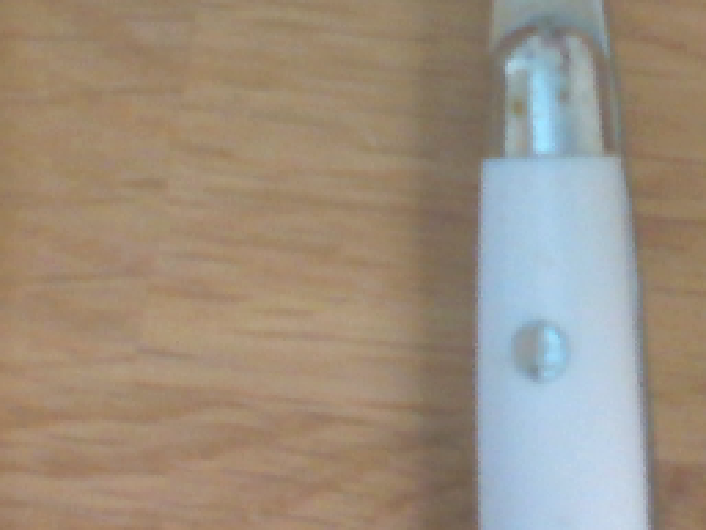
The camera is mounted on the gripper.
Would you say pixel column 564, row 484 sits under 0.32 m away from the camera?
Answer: Yes
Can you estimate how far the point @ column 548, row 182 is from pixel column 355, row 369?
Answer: 0.026 m
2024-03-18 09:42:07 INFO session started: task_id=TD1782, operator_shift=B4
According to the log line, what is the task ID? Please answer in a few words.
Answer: TD1782
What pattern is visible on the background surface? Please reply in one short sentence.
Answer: The surface has a streaky brown wood grain.
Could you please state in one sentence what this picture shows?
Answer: The picture shows a slightly blurry close-up of an object with a white handle, a round metallic rivet and a shiny metal neck, lying on a wooden surface.
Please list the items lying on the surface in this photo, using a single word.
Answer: Handle
